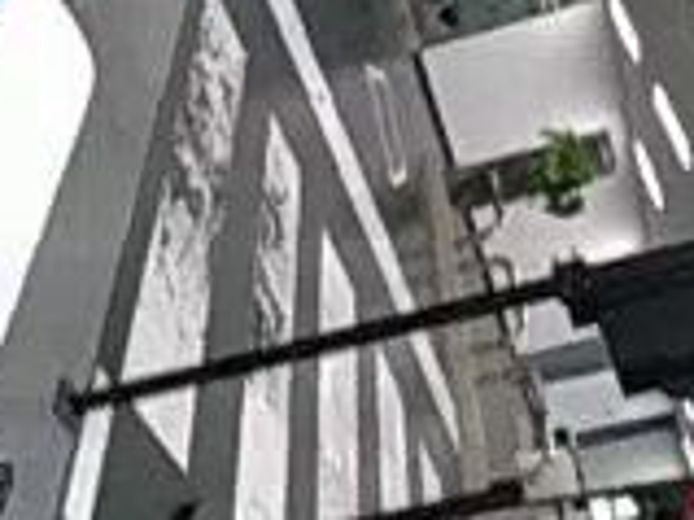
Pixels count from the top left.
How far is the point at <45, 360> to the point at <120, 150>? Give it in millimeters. Close to 839 mm.
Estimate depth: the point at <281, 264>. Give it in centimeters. About 388.5 cm.
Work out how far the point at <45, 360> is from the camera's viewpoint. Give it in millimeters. It's roughly 2112 mm from the lens.
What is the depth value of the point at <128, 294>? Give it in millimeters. The camera is 2595 mm from the point at <128, 294>.
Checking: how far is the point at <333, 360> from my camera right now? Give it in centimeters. Its depth is about 450.7 cm.
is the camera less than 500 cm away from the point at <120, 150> yes
